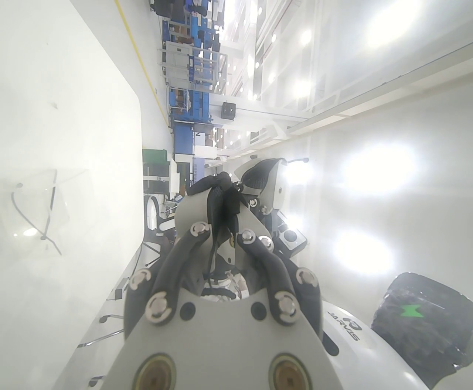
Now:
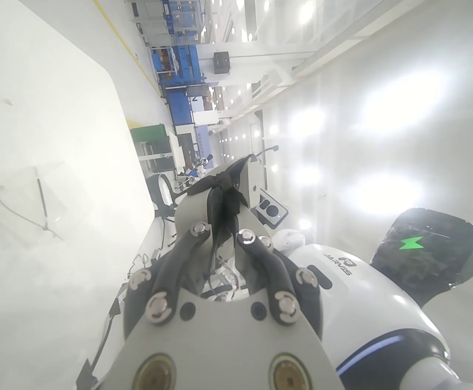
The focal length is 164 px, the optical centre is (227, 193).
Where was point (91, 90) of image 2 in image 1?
[123, 110]
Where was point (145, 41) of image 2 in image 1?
[166, 81]
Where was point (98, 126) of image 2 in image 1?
[119, 142]
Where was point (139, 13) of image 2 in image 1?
[167, 60]
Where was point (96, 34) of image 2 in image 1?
[126, 67]
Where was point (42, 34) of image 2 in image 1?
[100, 58]
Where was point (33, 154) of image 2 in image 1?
[58, 157]
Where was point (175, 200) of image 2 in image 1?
[159, 225]
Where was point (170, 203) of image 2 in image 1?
[153, 227]
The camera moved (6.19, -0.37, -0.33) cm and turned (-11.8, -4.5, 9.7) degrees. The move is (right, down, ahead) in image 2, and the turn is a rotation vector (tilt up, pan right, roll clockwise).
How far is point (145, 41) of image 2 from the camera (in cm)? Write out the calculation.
Match in image 1: (166, 81)
Lens distortion: small
With the camera's turn undone = (166, 81) rotated by (11.8, 4.5, -9.7) degrees = (148, 42)
Disparity in x = 148 - 145 = 3 px, too small to triangulate
Estimated depth: about 412.0 cm
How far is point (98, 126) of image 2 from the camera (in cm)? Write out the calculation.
Match in image 1: (119, 142)
Lens distortion: small
With the camera's turn undone = (119, 142) rotated by (11.8, 4.5, -9.7) degrees = (119, 125)
Disparity in x = 119 - 98 = 21 px
Pixels from centre = 119 - 227 = -108 px
Depth = (focal length * move right - pixels from centre * move ahead) / disparity = (164 * 6.19 - (-108) * (-0.33)) / 21 = (1015.16 - 35.64) / 21 = 979.52 / 21 = 46.6 cm
